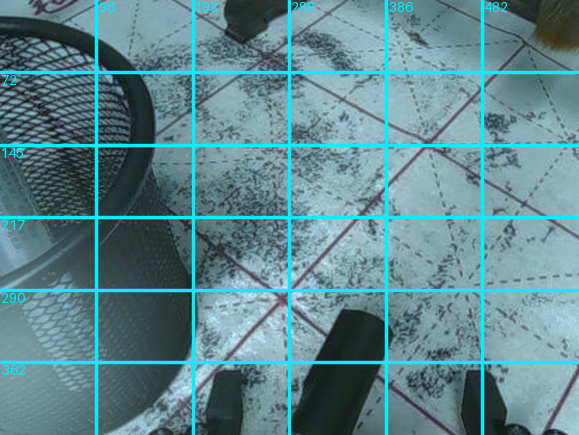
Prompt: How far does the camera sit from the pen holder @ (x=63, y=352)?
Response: 5.3 inches

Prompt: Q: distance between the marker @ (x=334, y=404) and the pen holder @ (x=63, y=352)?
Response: 3.1 inches

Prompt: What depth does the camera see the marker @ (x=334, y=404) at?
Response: 6.7 inches

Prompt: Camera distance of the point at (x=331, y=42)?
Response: 11.4 inches

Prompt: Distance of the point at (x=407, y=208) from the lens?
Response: 9.0 inches

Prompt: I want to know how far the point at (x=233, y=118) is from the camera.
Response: 10.2 inches

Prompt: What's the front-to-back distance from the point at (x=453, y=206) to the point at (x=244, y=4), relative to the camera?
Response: 1.9 inches

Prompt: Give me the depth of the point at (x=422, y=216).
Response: 8.9 inches

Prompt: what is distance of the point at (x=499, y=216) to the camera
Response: 8.8 inches

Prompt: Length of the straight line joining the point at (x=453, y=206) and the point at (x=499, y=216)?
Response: 0.8 inches

